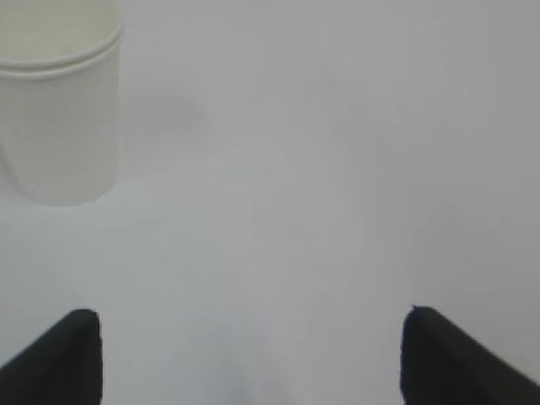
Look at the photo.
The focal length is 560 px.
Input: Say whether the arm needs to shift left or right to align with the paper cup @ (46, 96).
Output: left
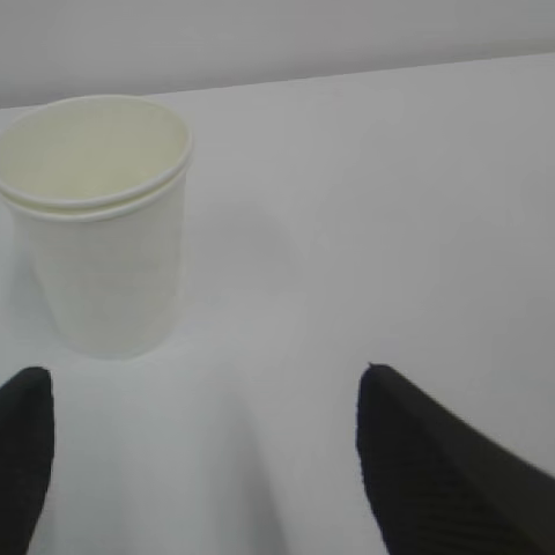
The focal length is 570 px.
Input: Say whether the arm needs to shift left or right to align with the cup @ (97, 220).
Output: left
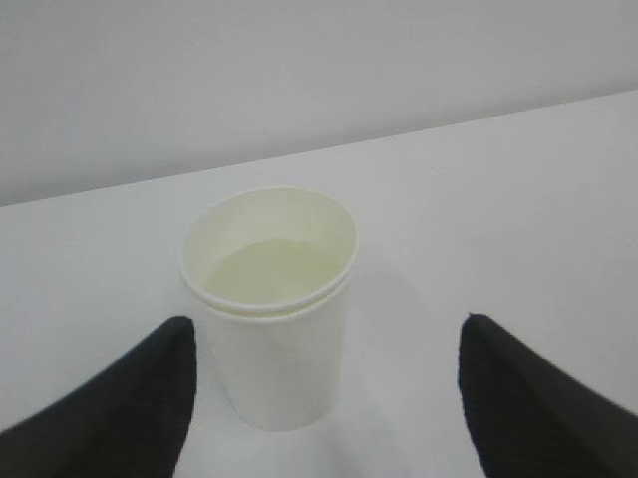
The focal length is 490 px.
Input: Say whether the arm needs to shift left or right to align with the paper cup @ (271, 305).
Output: left
